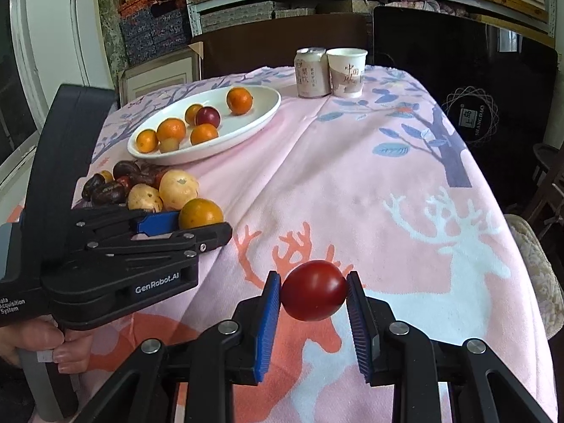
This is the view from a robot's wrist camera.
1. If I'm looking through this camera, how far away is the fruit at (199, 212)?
18.4 cm
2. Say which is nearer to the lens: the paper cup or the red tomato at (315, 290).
the red tomato
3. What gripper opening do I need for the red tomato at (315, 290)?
3.0 cm
